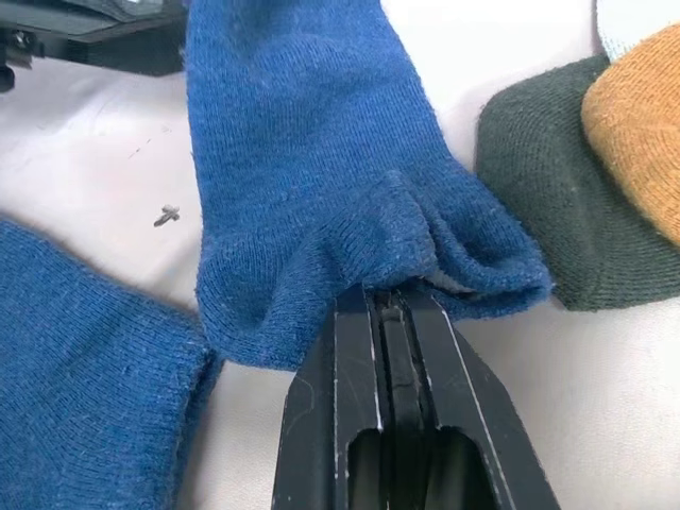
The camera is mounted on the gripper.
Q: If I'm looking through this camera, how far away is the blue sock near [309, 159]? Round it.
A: 12 centimetres
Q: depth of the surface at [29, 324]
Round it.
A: 12 centimetres
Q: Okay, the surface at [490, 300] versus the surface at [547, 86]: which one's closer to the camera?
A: The surface at [490, 300]
